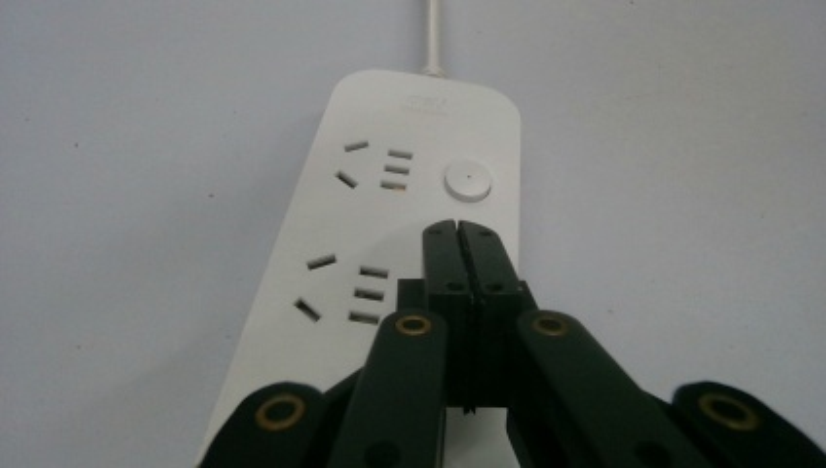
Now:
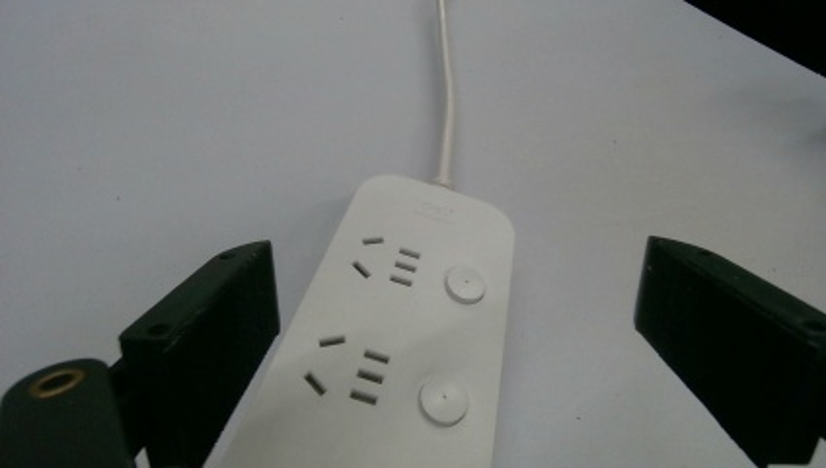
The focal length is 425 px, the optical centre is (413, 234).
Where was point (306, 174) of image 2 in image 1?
[279, 89]
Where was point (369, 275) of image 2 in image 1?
[355, 185]
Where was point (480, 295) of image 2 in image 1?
[486, 190]
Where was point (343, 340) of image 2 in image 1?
[334, 259]
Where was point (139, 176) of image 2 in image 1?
[94, 118]
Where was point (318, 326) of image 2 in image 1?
[304, 249]
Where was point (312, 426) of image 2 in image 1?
[310, 355]
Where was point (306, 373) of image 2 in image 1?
[297, 300]
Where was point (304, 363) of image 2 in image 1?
[293, 290]
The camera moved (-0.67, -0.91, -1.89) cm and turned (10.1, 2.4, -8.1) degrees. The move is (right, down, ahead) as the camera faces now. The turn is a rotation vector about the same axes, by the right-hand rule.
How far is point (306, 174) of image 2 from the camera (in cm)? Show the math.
Same point in image 1: (279, 89)
Lens distortion: small
Without the rotation = (279, 89) rotated by (-10.1, -2.4, 8.1) degrees = (282, 149)
Parallax in y = 149 - 174 = -25 px
Pixels from centre = 149 - 234 = -85 px
Depth = (focal length × move down - pixels from centre × move ahead) / parallax = (425 × (-0.91) - (-85) × (-1.89)) / (-25) = (-386.75 - 160.65) / (-25) = -547.4 / (-25) = 21.9 cm
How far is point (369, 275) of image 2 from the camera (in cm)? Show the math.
Same point in image 1: (355, 185)
Lens distortion: small
Without the rotation = (355, 185) rotated by (-10.1, -2.4, 8.1) degrees = (339, 251)
Parallax in x = 339 - 369 = -30 px
Pixels from centre = 339 - 413 = -74 px
Depth = (focal length × move right - pixels from centre × move ahead) / parallax = (425 × (-0.67) - (-74) × (-1.89)) / (-30) = (-284.75 - 139.86) / (-30) = -424.61 / (-30) = 14.2 cm
